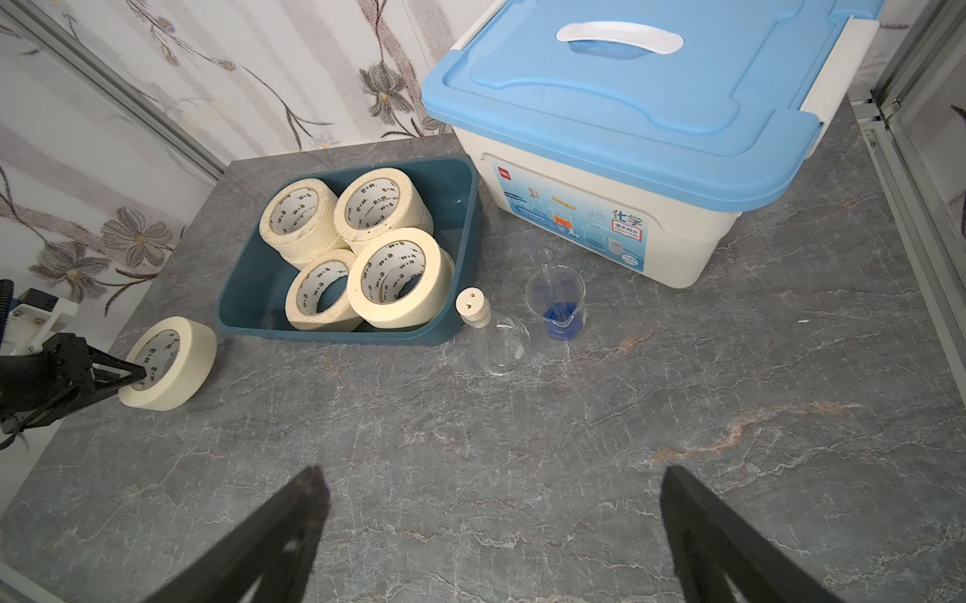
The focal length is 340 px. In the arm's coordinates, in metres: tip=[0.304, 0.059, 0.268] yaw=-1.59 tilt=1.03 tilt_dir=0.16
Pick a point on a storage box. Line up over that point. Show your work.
Storage box: pixel (639, 120)
Where the gripper would land: (574, 503)
Gap right in the image: about 0.089 m
Gap up in the image: about 0.228 m
Image right, in the arm's axes = (cos(yaw), sin(yaw)) = (cos(-1.59), sin(-1.59)) = (-0.019, -1.000)
Image up, in the arm's axes = (-sin(yaw), cos(yaw)) = (1.000, -0.019)
Move = gap right * image right + gap up * image up = 0.089 * (-0.019, -1.000) + 0.228 * (1.000, -0.019) = (0.226, -0.093) m
Target = tip + move = (0.304, 0.059) + (0.226, -0.093) = (0.530, -0.034) m
Length of the move = sqrt(0.226^2 + (-0.093)^2) = 0.244 m
Lined up already (within 0.02 m)? 0.244 >= 0.02, so no
